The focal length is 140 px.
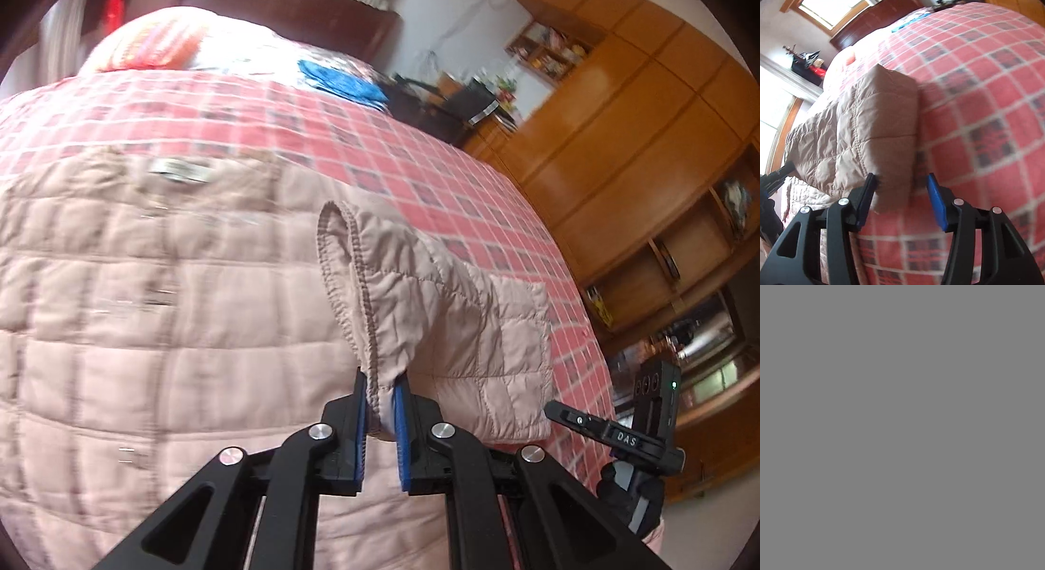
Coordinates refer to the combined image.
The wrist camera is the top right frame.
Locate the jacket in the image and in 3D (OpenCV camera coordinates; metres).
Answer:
(878,122), at (-0.021, -0.017, 0.117)

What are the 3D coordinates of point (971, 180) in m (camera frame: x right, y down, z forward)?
(0.052, 0.029, 0.091)

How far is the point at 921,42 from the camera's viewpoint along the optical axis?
0.211 meters

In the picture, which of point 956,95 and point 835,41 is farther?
point 835,41

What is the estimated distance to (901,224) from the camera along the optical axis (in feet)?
0.363

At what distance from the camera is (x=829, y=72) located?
4.191ft

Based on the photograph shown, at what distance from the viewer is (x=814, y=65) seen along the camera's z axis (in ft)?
5.549

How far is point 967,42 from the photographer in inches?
5.65

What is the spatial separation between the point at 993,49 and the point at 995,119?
111 mm

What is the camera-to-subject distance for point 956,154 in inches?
4.16

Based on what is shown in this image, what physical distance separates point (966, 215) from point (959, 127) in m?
0.076

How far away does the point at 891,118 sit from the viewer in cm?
12.3

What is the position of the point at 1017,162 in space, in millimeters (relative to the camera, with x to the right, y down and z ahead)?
(85, 14, 73)

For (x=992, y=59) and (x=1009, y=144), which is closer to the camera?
(x=1009, y=144)

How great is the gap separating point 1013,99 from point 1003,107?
15 mm

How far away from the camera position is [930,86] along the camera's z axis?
151 millimetres

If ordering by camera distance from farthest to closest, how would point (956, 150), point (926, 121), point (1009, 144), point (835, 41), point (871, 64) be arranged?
point (835, 41) > point (871, 64) > point (926, 121) > point (956, 150) > point (1009, 144)

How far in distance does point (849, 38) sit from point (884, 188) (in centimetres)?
282.1
